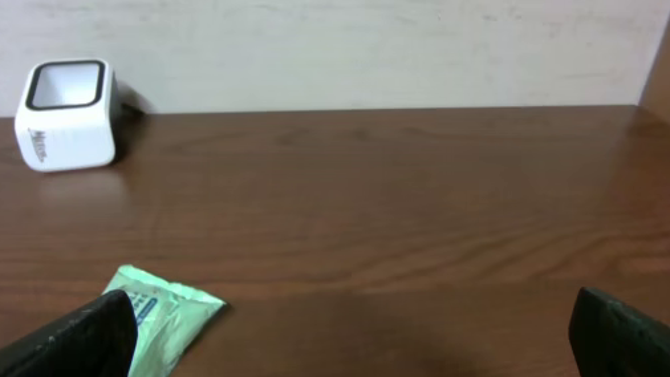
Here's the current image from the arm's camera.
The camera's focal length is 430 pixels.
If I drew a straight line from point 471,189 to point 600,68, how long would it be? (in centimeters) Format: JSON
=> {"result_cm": 34}
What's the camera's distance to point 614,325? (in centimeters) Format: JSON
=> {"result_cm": 8}
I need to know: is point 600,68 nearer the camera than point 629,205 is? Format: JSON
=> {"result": false}
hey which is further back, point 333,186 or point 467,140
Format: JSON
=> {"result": "point 467,140"}
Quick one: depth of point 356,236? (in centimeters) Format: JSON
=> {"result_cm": 37}
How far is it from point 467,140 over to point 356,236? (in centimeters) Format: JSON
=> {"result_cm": 24}
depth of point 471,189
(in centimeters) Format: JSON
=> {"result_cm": 44}
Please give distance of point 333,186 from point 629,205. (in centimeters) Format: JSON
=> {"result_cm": 30}
